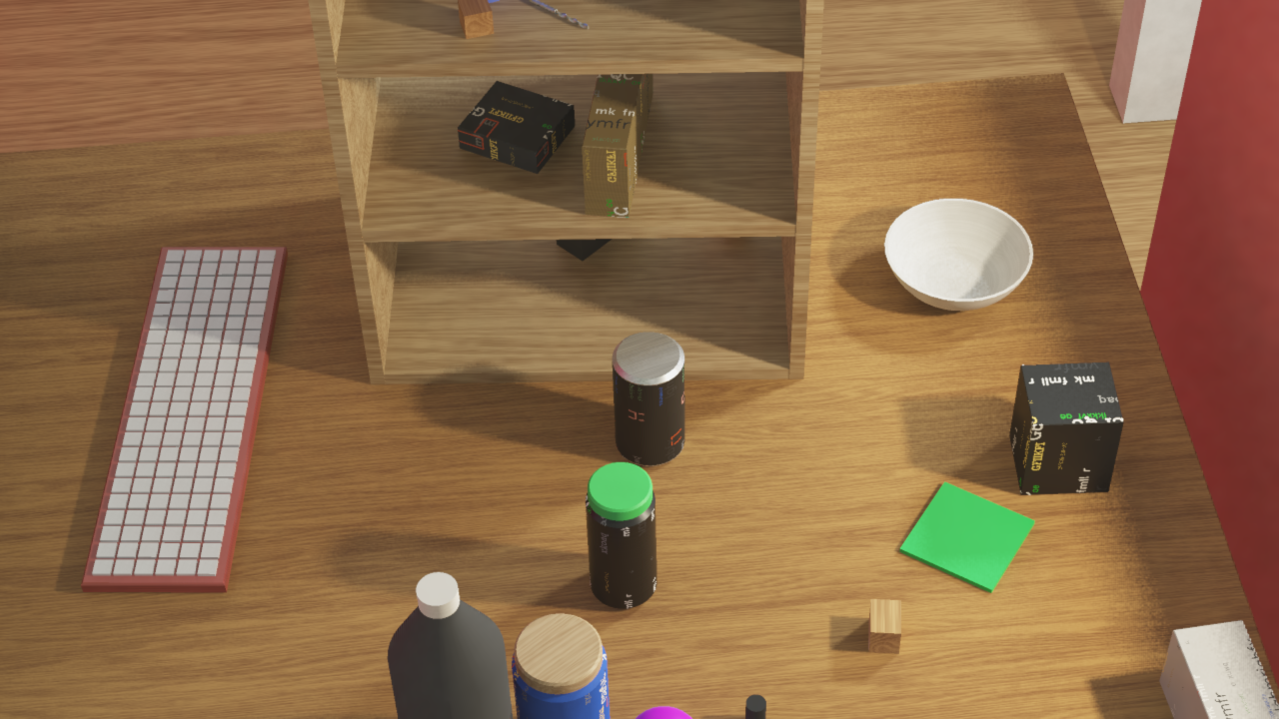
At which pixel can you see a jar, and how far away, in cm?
(560, 670), 172.1 cm

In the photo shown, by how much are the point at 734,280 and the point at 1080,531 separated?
440mm

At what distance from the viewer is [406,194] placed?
201.8 cm

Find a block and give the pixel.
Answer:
(884,626)

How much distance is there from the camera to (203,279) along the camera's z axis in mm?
2218

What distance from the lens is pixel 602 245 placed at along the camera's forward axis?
2.241 m

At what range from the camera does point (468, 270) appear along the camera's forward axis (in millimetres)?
2223

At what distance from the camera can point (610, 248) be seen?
7.351 ft

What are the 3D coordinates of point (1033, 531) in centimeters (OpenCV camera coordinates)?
(36.0, 15.7, 199.8)

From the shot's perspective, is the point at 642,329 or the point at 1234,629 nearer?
the point at 1234,629

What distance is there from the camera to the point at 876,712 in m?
1.869

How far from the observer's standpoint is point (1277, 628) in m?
2.312

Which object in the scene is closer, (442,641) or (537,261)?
(442,641)

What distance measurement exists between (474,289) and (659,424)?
29.7cm

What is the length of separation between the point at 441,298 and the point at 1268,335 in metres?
0.854

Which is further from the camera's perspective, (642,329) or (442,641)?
(642,329)

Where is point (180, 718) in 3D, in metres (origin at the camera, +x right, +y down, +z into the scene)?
(-0.394, 0.308, 1.879)

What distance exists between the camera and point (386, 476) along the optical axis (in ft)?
6.751

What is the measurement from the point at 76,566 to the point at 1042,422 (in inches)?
34.79
